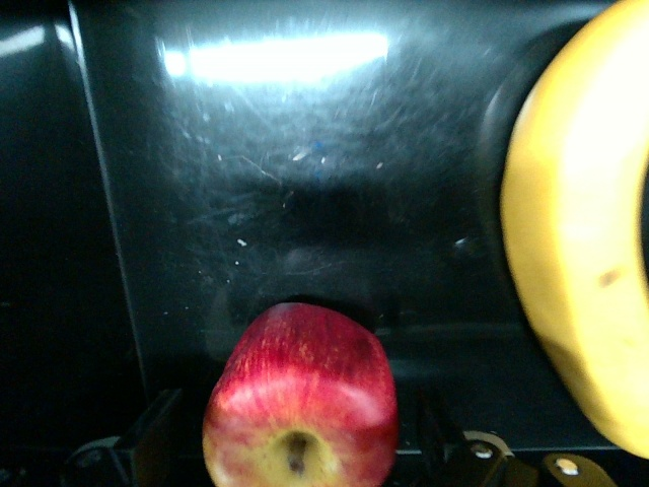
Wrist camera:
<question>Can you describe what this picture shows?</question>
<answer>A red apple and a yellow banana lie on a shiny, scratched black surface, with parts of a gripper visible along the bottom edge.</answer>
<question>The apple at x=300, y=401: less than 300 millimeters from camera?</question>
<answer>yes</answer>
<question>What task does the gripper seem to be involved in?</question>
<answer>Picking up fruit</answer>
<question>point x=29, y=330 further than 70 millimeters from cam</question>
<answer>yes</answer>
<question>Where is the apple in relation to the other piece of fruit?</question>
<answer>The apple is to the left of the banana.</answer>
